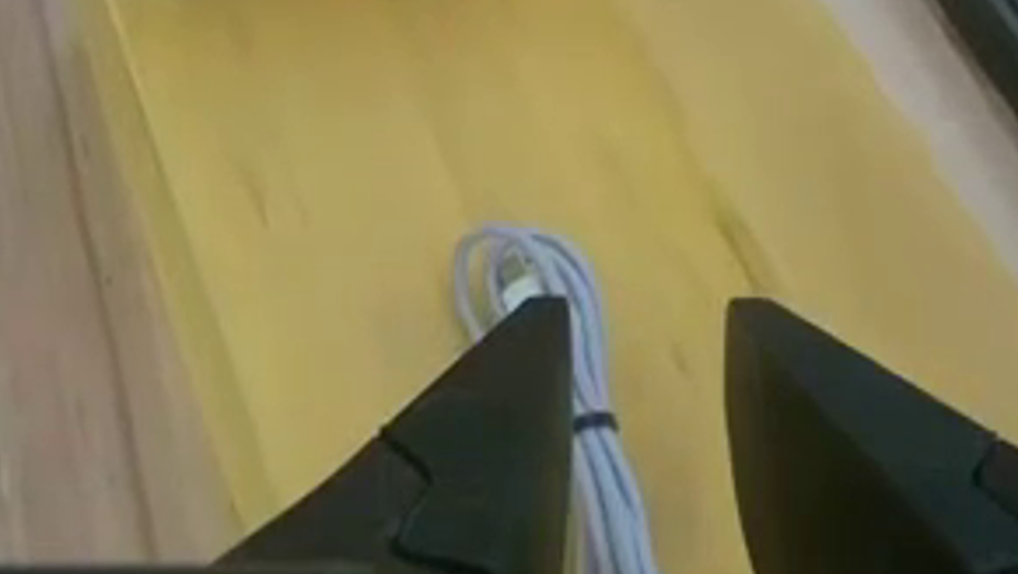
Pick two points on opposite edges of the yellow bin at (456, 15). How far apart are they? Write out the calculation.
Actual size ≈ 20.2 cm
Edges: (206, 419), (815, 1)
Size in pixels = √((815 - 206)² + (419 - 1)²) = 739 px
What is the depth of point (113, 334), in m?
0.269
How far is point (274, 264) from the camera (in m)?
0.293
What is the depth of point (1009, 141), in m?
0.416
